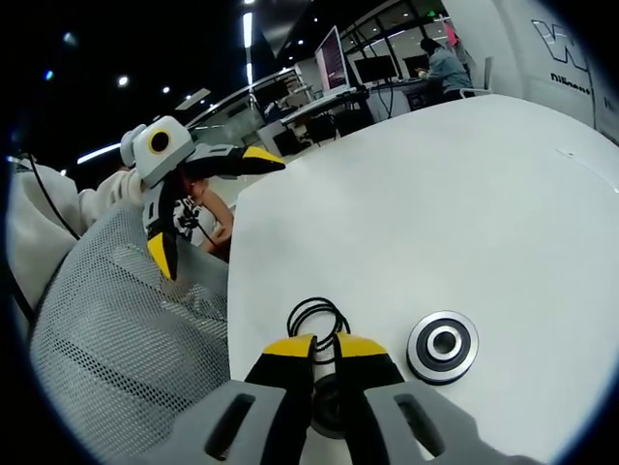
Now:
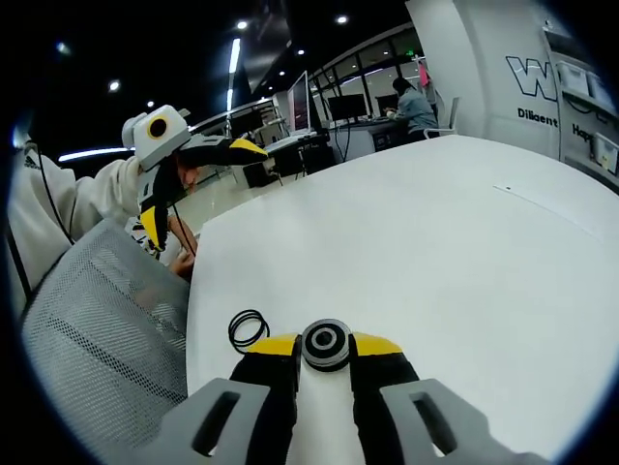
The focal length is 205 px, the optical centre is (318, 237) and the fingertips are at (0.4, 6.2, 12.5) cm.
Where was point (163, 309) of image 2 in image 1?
[200, 289]
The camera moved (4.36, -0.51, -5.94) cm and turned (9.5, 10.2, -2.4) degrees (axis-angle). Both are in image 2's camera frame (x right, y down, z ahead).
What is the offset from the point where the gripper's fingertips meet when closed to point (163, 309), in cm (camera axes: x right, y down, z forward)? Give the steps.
In image 1: (200, 289)
Lens distortion: too large to triangulate
Depth ≈ 21.3 cm
Right of the camera ≈ -21.5 cm
Down from the camera ≈ 10.0 cm
Offset = (right, down, depth) − fingertips = (-21.5, 10.0, 21.3) − (0.4, 6.2, 12.5) = (-21.9, 3.8, 8.8) cm
Between the fingers? no
